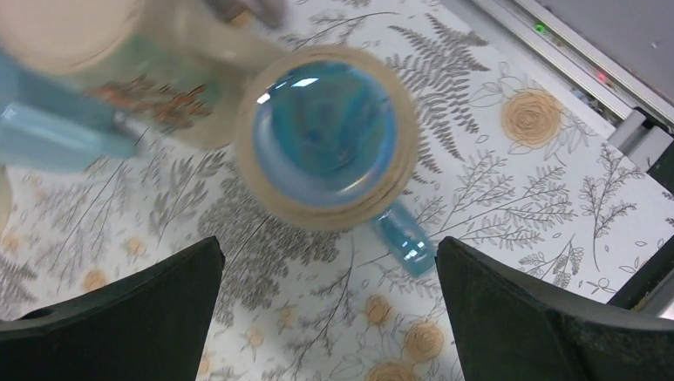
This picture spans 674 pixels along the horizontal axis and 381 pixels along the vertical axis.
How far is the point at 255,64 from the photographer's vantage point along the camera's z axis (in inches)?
8.00

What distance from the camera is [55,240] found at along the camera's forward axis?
29.4cm

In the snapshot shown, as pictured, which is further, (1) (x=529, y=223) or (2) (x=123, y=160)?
(2) (x=123, y=160)

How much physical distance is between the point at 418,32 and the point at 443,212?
0.132 m

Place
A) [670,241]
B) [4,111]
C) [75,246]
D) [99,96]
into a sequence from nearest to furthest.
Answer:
[99,96] → [4,111] → [670,241] → [75,246]

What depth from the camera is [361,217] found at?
16.3 centimetres

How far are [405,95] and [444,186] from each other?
4.85 inches

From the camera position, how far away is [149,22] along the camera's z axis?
0.509ft

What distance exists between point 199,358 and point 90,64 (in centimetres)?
12.5

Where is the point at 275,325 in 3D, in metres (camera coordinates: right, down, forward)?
(-0.045, 0.100, 0.276)

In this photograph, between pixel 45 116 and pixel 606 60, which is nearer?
pixel 45 116

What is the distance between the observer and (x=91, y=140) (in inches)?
9.34

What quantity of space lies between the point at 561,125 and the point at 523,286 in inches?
8.60

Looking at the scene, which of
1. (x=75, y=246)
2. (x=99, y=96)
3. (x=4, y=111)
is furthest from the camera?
(x=75, y=246)

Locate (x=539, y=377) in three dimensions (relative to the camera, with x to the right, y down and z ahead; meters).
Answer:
(0.041, 0.038, 0.076)

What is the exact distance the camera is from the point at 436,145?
0.896 feet

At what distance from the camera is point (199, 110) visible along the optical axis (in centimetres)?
22.3

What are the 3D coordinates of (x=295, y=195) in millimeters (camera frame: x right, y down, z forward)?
(-18, 2, 164)

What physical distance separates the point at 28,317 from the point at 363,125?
0.414ft

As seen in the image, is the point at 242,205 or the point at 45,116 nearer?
the point at 45,116

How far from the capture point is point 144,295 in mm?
88

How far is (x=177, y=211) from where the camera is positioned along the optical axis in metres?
0.287

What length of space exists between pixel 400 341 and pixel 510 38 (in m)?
0.233
